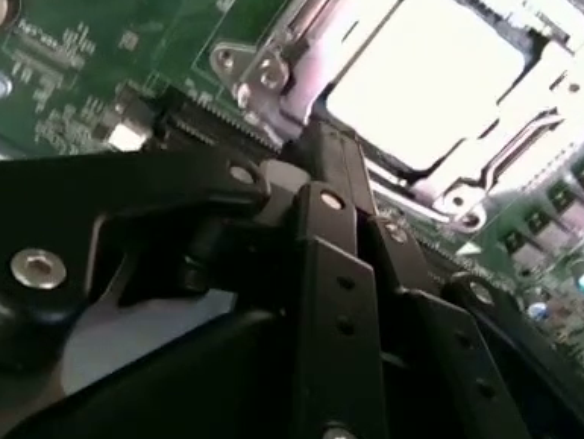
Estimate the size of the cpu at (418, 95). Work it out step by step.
Actual size ≈ 4.4 cm
Endpoints: (378, 146), (480, 18)
Apparent size = √((480 - 378)² + (146 - 18)²) = 164 px
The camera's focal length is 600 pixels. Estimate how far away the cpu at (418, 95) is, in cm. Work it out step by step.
Distance from the camera = focal length × actual size / apparent size = 600 × 4.4 / 164 = 16.1 cm
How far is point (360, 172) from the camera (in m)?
0.15
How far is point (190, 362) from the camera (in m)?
0.08
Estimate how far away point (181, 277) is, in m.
0.11
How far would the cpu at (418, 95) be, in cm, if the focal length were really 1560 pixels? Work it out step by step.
Distance from the camera = focal length × actual size / apparent size = 1560 × 4.4 / 164 = 41.9 cm
